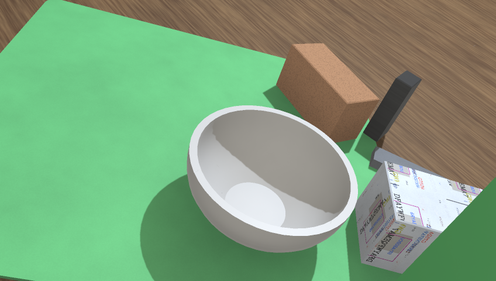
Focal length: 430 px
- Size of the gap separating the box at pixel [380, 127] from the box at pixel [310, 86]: 0.6 inches
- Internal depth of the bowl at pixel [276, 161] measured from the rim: 1.8 inches
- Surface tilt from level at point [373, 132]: 90 deg
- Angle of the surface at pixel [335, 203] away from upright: 18 deg
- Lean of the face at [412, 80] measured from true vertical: 90 deg
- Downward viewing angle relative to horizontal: 40 deg
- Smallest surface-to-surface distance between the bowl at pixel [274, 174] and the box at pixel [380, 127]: 4.1 inches
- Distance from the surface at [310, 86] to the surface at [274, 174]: 4.1 inches
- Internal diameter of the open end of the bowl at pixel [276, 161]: 4.0 inches
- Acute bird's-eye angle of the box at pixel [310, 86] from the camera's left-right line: 61 deg
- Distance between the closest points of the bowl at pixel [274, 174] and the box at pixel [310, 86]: 2.1 inches
